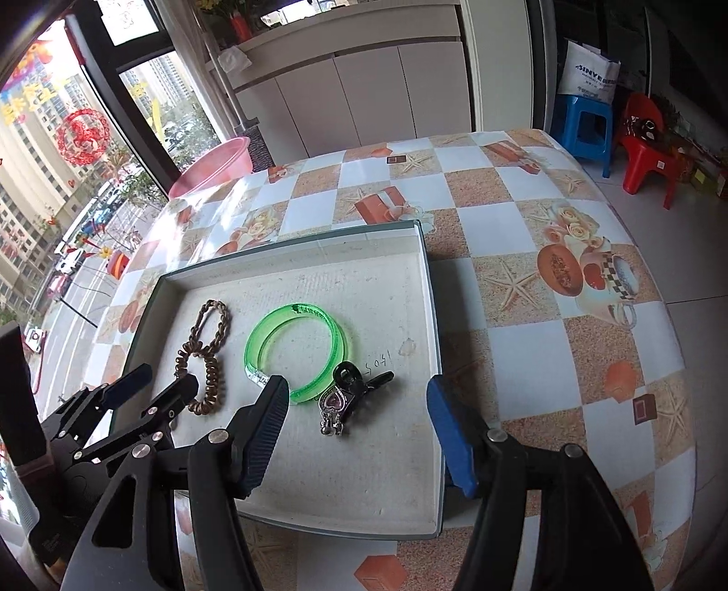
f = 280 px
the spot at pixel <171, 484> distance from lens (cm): 5.8
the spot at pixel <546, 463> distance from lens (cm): 6.3
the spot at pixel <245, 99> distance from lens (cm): 103.9
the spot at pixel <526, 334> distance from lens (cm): 17.2
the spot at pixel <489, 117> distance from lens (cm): 98.2
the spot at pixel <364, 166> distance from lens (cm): 34.1
